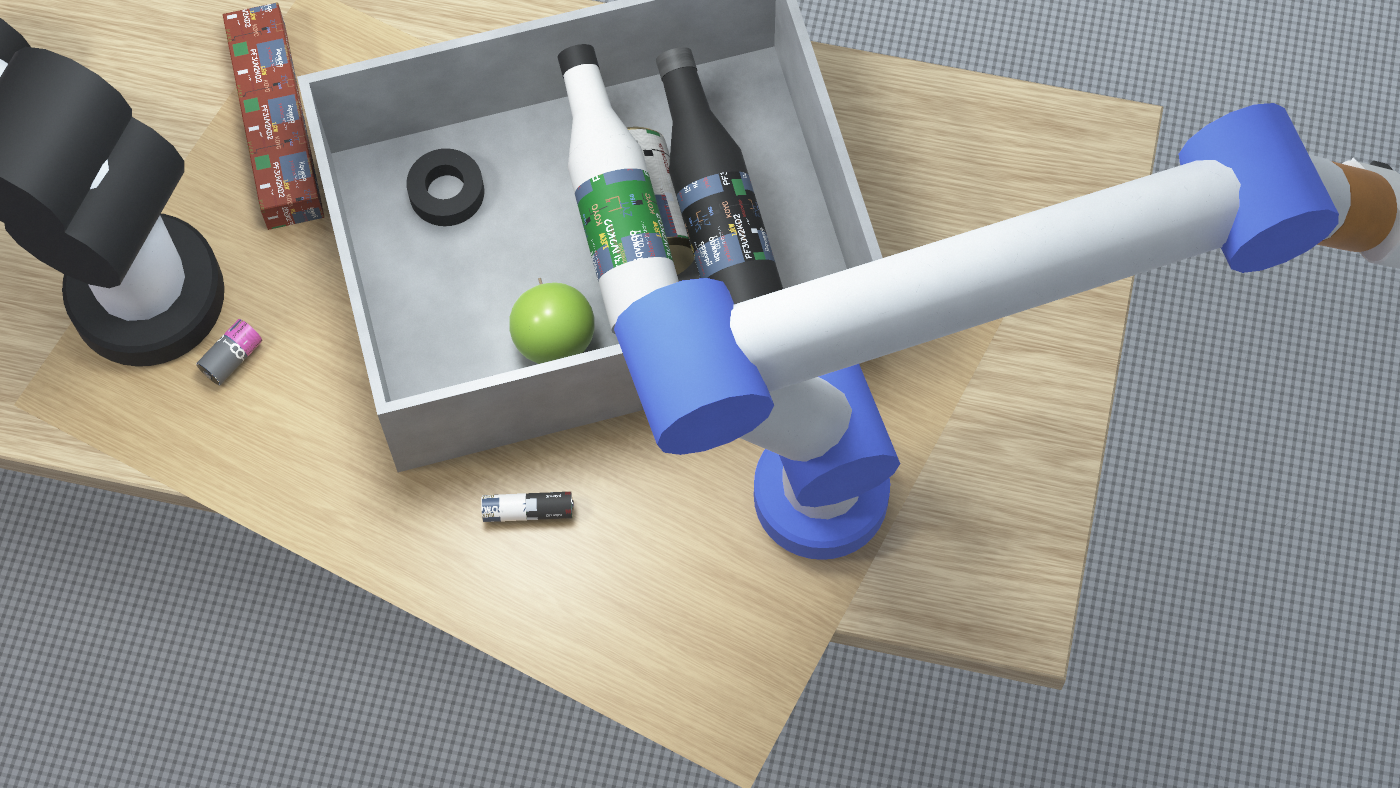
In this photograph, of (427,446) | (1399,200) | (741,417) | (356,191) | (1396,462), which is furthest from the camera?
(1396,462)

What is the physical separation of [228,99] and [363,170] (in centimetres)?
13.7

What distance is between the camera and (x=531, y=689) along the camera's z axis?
260.1 centimetres

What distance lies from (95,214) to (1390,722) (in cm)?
148.6

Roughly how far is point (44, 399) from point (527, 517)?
406mm

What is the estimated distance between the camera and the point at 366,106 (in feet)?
6.544

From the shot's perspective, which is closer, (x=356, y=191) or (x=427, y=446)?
(x=427, y=446)

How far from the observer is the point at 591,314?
6.357 feet

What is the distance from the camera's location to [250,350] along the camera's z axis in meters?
1.966

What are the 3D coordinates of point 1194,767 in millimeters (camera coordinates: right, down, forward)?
(516, 390, 2560)

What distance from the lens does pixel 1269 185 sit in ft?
5.410

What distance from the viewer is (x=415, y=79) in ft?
6.487

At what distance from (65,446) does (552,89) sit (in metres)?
0.492

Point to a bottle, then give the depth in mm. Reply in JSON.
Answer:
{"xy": [714, 188], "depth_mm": 1916}

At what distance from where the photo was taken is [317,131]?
6.307 feet

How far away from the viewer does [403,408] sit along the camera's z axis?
1.831 metres

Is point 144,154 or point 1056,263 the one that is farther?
point 144,154

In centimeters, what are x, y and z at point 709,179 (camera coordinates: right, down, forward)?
(0.7, -16.8, 191.8)
